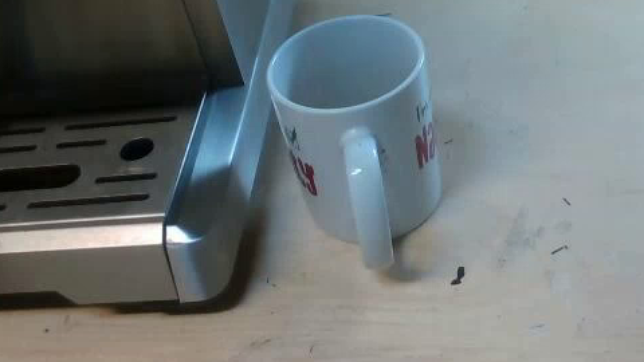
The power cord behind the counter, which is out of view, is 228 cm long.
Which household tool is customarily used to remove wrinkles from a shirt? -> A clothes iron
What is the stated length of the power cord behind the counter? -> 228 cm
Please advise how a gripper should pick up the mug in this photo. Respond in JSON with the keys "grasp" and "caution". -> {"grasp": "Close the gripper on the handle, or pinch one side of the rim, and lift while keeping the mug upright.", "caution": "Use moderate force and avoid knocking the mug against the metal appliance beside it."}
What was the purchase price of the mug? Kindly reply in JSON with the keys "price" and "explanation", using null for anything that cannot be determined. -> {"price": null, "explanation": "The purchase price cannot be determined from the photo."}
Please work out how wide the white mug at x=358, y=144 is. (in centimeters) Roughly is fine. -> 8
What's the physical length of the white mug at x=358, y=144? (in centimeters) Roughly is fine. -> 12
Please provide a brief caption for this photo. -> Mug beside a metal appliance
